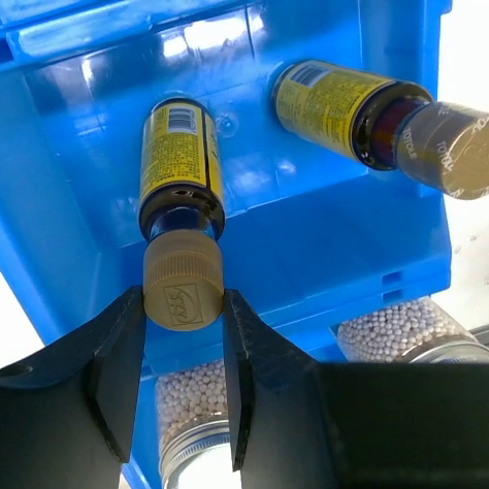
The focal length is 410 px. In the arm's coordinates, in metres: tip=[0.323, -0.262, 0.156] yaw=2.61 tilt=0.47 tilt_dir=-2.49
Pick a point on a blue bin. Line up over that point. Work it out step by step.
Blue bin: at (11, 175)
Where the gripper would land: (184, 297)
Gap right in the image ≈ -0.067 m
Gap up in the image ≈ 0.034 m
Image right, in the arm's axes = (cos(yaw), sin(yaw)) = (cos(2.61), sin(2.61)) = (-0.862, 0.507)
Image up, in the arm's axes = (-sin(yaw), cos(yaw)) = (-0.507, -0.862)
Move = gap right * image right + gap up * image up = -0.067 * (-0.862, 0.507) + 0.034 * (-0.507, -0.862) = (0.041, -0.063) m
Goal = tip + move = (0.323, -0.262) + (0.041, -0.063) = (0.364, -0.325) m
Length of the move = sqrt(0.041^2 + (-0.063)^2) = 0.075 m
Lined up to begin with (within 0.02 m)? 0.075 >= 0.02, so no
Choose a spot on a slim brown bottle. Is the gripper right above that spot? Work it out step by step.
Slim brown bottle: at (178, 156)
Where the gripper would land: (184, 297)
Gap right in the image ≈ 0.008 m
Gap up in the image ≈ 0.038 m
Image right, in the arm's axes = (cos(yaw), sin(yaw)) = (cos(2.61), sin(2.61)) = (-0.862, 0.507)
Image up, in the arm's axes = (-sin(yaw), cos(yaw)) = (-0.507, -0.862)
Move = gap right * image right + gap up * image up = 0.008 * (-0.862, 0.507) + 0.038 * (-0.507, -0.862) = (-0.026, -0.029) m
Goal = tip + move = (0.323, -0.262) + (-0.026, -0.029) = (0.297, -0.291) m
Length of the move = sqrt((-0.026)^2 + (-0.029)^2) = 0.039 m
Lined up (within 0.02 m)? 0.039 >= 0.02, so no
